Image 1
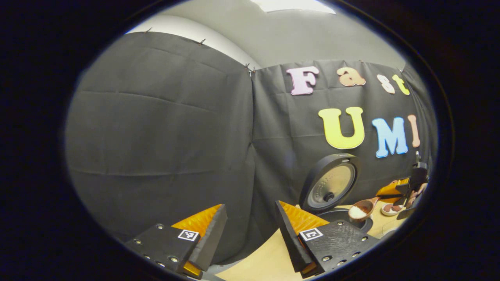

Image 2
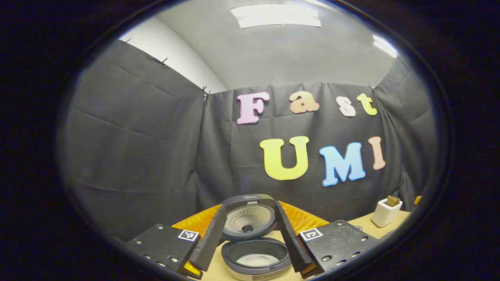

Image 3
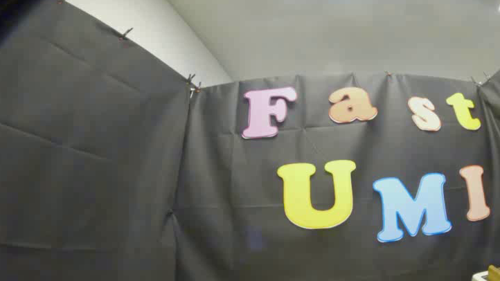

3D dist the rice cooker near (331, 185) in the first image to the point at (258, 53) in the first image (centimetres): 324.1
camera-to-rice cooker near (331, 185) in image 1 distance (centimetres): 34.2
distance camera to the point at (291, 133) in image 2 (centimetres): 90.4
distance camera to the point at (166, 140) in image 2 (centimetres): 72.0
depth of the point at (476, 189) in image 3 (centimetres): 63.9
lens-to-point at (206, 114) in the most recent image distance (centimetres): 130.5
